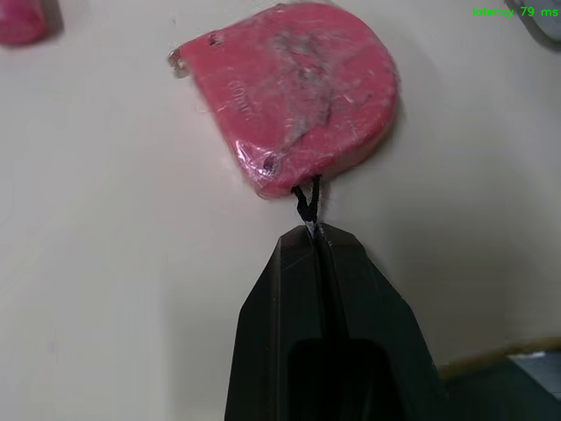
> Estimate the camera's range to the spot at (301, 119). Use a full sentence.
In camera coordinates, the spot at (301, 119) has a depth of 9.9 cm.
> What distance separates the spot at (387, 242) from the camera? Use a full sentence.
Measured from the camera, the spot at (387, 242) is 9.9 cm away.
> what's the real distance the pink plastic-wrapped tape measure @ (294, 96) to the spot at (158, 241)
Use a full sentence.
The Euclidean distance from the pink plastic-wrapped tape measure @ (294, 96) to the spot at (158, 241) measures 5.9 cm.
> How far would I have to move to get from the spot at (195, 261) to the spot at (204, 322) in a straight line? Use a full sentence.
The 3D distance between the spot at (195, 261) and the spot at (204, 322) comes to 1.7 cm.
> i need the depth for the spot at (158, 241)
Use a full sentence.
The distance from the camera to the spot at (158, 241) is 10.1 cm.
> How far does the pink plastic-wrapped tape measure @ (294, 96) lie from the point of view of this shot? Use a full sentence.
The picture puts the pink plastic-wrapped tape measure @ (294, 96) at a depth of 10.1 cm.
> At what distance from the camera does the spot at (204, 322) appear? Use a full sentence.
The distance between the lens and the spot at (204, 322) is 9.4 cm.
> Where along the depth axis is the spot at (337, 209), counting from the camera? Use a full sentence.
In this image, the depth of the spot at (337, 209) is roughly 10.2 cm.
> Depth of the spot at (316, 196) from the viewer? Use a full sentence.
The camera's distance to the spot at (316, 196) comes out to 10.0 cm.
